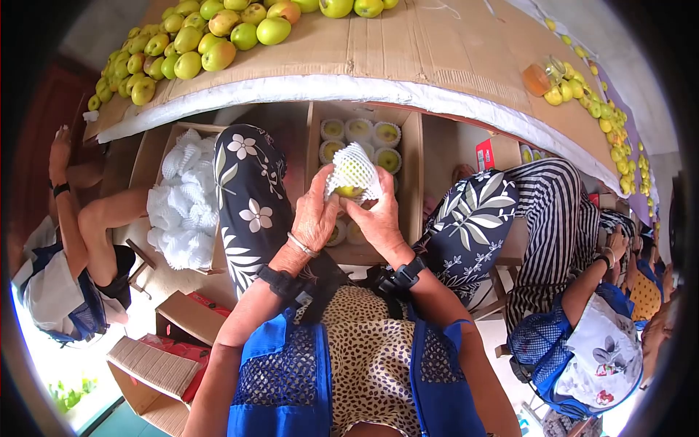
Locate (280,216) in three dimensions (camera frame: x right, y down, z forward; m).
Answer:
(-0.103, -0.014, 0.338)

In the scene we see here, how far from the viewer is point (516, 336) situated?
0.410 metres

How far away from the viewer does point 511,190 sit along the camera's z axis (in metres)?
0.306

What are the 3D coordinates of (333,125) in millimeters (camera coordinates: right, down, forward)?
(-41, -299, 615)

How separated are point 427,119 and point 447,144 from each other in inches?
4.99

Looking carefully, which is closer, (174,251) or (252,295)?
(252,295)

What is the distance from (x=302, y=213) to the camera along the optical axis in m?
0.310

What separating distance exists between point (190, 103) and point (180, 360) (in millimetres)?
592

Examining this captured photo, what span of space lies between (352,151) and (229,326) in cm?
33.6

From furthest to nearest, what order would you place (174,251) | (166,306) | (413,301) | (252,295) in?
(166,306) → (174,251) → (413,301) → (252,295)

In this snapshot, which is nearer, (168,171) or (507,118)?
(507,118)

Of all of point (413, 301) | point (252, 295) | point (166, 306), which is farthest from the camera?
point (166, 306)

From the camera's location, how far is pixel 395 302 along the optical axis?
357mm

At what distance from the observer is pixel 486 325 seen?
3.024 ft

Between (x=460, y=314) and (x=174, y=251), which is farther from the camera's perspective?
(x=174, y=251)

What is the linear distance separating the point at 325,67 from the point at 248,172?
21.8cm

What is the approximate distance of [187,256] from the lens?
43.8cm

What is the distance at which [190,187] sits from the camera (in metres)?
0.457

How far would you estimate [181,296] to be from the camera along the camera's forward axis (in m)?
0.608

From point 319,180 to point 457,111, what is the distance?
0.893 feet

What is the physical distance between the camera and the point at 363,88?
31.9cm

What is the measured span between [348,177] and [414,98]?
0.596ft

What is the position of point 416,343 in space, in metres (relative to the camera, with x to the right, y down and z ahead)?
(0.076, 0.129, 0.213)
